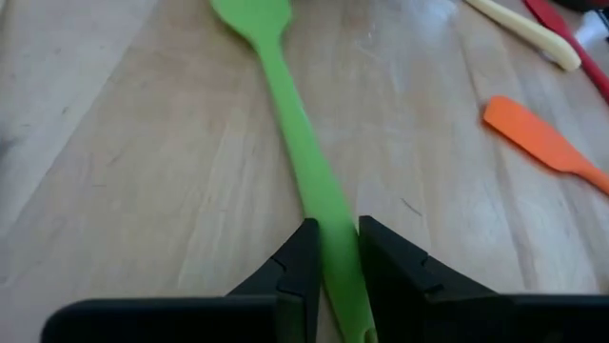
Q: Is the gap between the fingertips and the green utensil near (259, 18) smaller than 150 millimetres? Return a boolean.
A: true
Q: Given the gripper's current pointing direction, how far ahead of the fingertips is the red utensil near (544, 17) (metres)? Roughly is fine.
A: 0.20 metres
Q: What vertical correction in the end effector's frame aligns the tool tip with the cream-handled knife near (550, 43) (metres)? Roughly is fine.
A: up 0.07 metres
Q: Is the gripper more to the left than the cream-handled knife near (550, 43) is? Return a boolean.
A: true
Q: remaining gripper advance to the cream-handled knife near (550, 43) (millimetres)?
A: 157 millimetres
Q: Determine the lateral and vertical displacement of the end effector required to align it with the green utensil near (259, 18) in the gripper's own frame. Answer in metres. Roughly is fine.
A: left 0.03 metres / up 0.07 metres
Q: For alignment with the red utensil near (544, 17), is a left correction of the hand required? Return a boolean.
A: false
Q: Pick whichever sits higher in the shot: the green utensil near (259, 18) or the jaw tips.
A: the green utensil near (259, 18)
